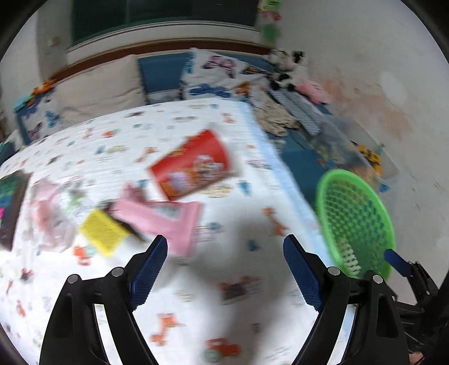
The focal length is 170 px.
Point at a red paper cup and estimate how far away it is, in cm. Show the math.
Location: (193, 168)
Endpoints: (156, 183), (225, 147)
Size in the image = √((225 - 156)² + (183 - 147)²) = 78 px
Real size ≈ 10.2 cm
Depth = focal length × real size / size in the image = 170 × 10.2 / 78 = 22.2 cm
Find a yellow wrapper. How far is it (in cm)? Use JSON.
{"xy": [102, 232], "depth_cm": 15.3}
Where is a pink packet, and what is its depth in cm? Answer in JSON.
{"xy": [163, 218], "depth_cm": 19.9}
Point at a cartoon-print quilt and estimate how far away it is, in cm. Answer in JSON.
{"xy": [238, 294], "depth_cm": 18.3}
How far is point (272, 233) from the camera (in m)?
0.239
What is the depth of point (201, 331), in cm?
15.0
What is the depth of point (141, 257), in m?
0.081
